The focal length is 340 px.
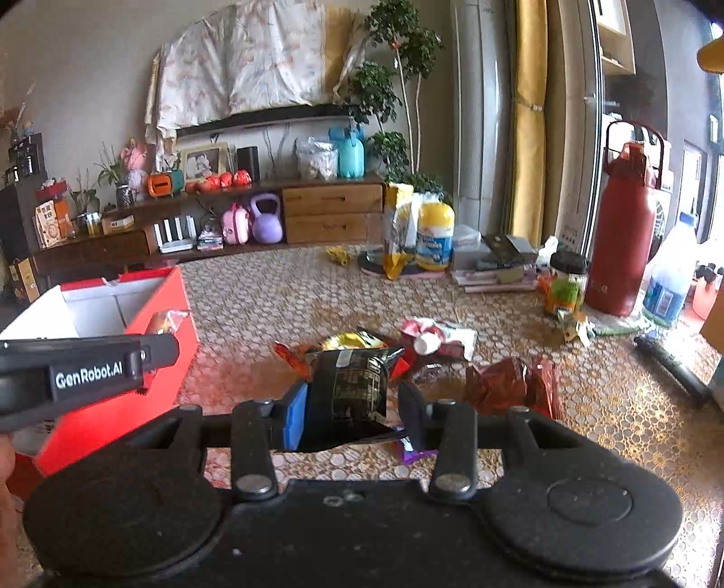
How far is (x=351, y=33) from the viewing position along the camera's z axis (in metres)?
1.338

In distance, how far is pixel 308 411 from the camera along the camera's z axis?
12.5 centimetres

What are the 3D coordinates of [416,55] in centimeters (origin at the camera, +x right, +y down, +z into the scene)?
(29.8, -124.7, 130.3)

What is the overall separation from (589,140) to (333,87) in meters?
1.278

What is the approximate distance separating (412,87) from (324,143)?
552 millimetres

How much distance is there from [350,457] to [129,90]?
7.677 feet

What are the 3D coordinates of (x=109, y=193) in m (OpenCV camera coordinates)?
(-1.650, -0.769, 1.716)

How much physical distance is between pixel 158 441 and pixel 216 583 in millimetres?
53

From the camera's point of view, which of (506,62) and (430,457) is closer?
(430,457)

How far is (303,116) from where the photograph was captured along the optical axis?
62.34 inches

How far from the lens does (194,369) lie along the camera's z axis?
13.59 inches

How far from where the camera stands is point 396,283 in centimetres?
52.1

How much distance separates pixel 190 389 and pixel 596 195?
1.611 m

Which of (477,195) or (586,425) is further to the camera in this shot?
(477,195)

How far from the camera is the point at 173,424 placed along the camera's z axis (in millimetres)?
79

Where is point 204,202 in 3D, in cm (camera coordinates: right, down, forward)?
(-83.3, -57.9, 165.8)

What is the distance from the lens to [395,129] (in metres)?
1.587

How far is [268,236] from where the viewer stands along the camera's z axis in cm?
166.1

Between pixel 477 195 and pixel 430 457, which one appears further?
pixel 477 195

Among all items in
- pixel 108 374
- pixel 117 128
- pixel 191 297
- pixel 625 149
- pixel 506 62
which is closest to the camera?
pixel 108 374

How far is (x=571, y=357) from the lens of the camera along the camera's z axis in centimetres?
33.9

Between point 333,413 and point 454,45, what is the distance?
185.3 cm

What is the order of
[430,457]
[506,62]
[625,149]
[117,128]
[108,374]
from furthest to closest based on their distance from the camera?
[117,128] > [506,62] > [625,149] > [430,457] > [108,374]
